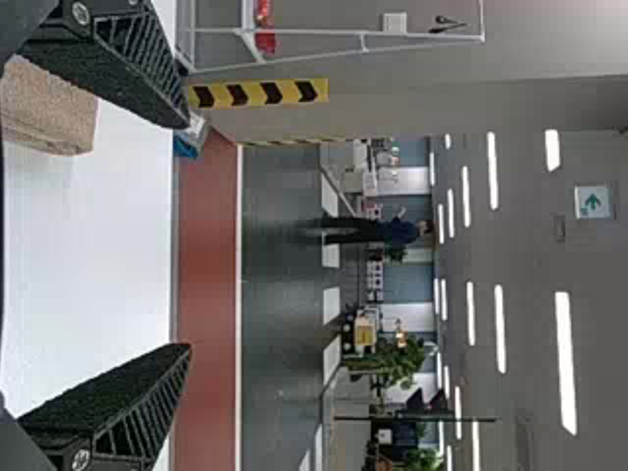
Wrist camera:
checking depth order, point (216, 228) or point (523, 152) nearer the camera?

point (216, 228)

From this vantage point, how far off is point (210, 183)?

about 2.80 meters

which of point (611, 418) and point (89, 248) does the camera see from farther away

point (611, 418)

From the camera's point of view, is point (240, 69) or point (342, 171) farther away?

point (342, 171)

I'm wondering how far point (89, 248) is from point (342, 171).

about 8.14 meters

